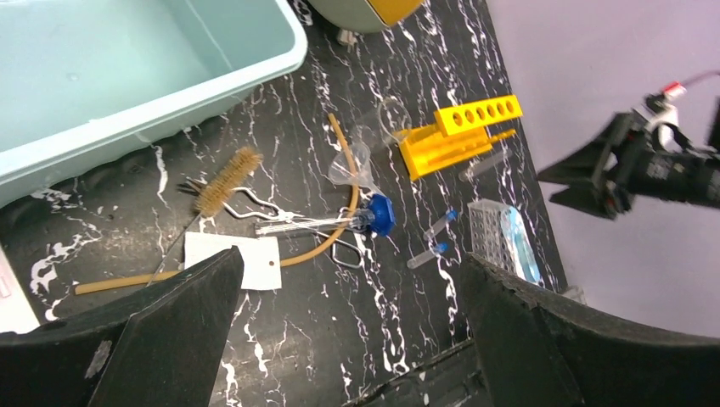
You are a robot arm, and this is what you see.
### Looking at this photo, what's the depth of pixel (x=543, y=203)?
about 80.7 cm

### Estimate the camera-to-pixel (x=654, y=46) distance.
about 66.1 cm

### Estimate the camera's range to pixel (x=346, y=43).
about 54.5 cm

